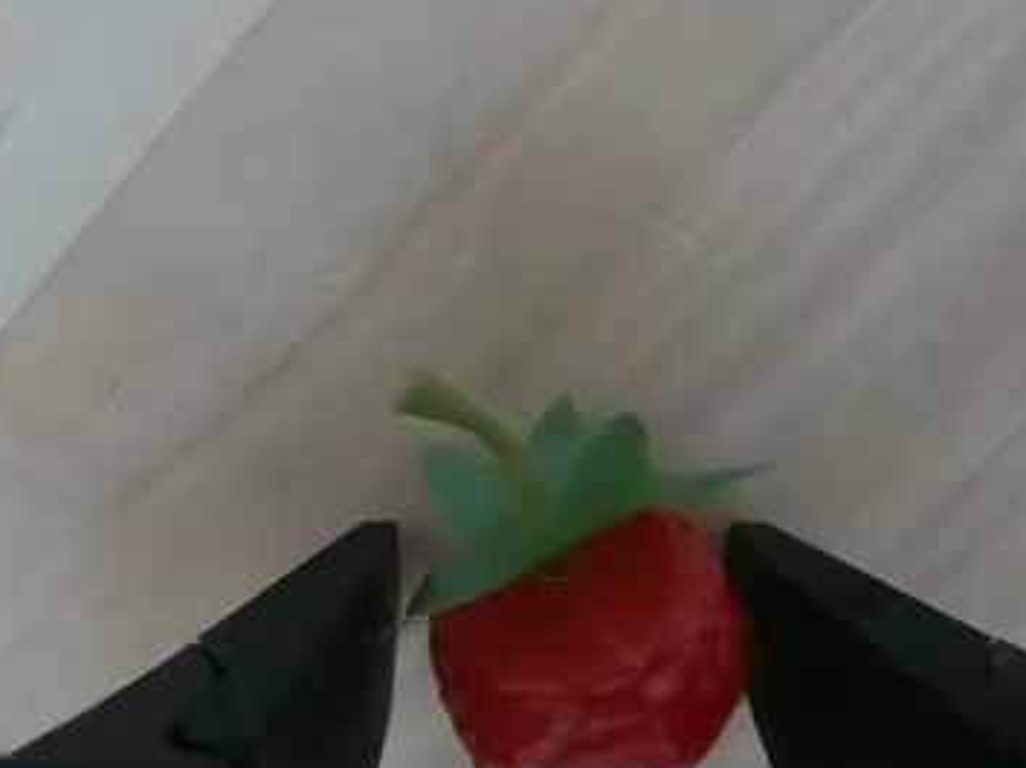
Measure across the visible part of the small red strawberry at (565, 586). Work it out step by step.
Physical size ≈ 3.3 cm
Opposite edges: (421, 586), (728, 586)
Size in pixels = 728 - 421 = 307 px
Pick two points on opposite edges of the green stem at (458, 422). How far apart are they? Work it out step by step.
Physical size ≈ 1.9 cm
Opposite edges: (413, 383), (542, 495)
Size in pixels = √((542 - 413)² + (495 - 383)²) = 171 px
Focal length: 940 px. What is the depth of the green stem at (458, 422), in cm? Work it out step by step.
Depth = focal length × physical size / size in pixels = 940 × 1.9 / 171 = 10.4 cm
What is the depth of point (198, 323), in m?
0.106
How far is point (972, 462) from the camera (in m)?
0.107
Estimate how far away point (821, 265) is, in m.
0.104
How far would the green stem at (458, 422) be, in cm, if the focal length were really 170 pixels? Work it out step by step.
Depth = focal length × physical size / size in pixels = 170 × 1.9 / 171 = 1.9 cm
